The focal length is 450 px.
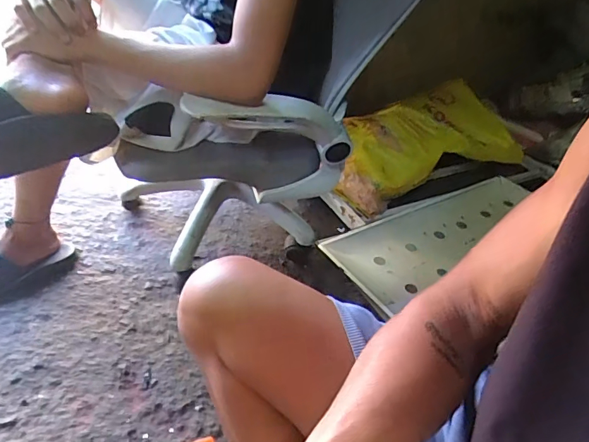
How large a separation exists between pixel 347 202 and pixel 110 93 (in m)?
0.643

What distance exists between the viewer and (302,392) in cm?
47.2

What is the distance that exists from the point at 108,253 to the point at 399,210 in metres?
0.746

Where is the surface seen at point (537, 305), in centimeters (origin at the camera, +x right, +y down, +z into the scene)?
(14.3, 5.0, 26.2)

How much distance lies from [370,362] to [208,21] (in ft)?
2.201

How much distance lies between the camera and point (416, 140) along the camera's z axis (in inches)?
46.47

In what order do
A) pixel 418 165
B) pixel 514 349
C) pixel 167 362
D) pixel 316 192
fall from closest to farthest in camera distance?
pixel 514 349, pixel 167 362, pixel 316 192, pixel 418 165

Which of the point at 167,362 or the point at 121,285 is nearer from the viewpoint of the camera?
the point at 167,362

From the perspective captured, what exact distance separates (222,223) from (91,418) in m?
0.541

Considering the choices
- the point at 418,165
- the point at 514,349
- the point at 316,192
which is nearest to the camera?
the point at 514,349

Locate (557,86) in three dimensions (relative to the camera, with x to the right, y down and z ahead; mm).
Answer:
(825, -424, 1402)

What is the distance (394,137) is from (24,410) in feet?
3.273

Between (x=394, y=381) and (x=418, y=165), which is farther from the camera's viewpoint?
(x=418, y=165)

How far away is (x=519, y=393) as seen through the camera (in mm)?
278

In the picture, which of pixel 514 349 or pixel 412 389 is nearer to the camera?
pixel 514 349

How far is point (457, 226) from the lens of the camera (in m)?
1.151

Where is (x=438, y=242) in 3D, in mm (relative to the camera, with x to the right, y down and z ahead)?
(354, 53, 1093)

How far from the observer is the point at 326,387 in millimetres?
474

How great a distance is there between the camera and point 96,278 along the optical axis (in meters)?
1.019

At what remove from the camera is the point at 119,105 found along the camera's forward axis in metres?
0.787

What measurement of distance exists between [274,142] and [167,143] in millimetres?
203

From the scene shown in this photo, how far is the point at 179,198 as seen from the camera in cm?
122.9

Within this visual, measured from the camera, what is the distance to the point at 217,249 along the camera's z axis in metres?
1.092
